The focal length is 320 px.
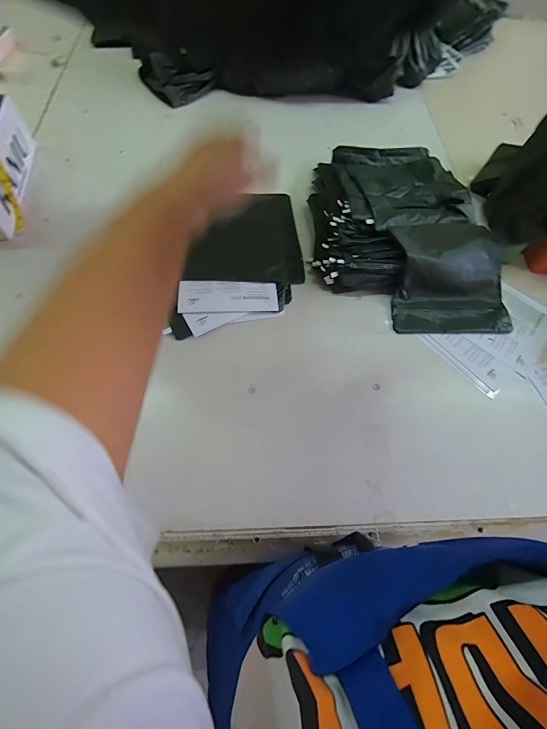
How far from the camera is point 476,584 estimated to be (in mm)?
199

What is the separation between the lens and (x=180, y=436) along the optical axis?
55.3 centimetres

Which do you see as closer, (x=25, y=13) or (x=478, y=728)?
(x=478, y=728)

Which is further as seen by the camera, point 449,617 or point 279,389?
point 279,389

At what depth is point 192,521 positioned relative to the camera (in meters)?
0.521

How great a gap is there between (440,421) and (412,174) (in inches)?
25.99

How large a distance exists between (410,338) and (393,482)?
0.307m

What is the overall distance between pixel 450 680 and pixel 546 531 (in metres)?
0.565

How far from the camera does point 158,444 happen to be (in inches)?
21.08

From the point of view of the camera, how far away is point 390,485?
0.576m

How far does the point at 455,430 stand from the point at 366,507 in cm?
24.4

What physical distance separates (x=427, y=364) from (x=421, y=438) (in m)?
0.161

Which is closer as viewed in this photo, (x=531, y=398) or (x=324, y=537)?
(x=324, y=537)

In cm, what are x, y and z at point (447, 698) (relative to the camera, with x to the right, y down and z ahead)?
(8.0, 15.3, 14.7)

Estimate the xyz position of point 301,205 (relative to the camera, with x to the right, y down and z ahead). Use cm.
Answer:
(7.3, -41.8, 84.3)

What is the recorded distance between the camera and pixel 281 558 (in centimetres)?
51.4

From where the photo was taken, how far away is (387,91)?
3.421 ft

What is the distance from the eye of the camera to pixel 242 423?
0.603m

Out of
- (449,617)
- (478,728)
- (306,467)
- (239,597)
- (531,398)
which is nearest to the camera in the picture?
(478,728)

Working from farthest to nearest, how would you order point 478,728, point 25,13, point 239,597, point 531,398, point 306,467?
point 25,13 → point 531,398 → point 306,467 → point 239,597 → point 478,728

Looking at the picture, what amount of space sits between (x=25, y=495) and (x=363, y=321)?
66.7 centimetres

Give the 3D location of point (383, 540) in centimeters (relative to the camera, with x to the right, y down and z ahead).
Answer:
(18.0, 28.9, 52.7)

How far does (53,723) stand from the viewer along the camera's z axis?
10.4 centimetres
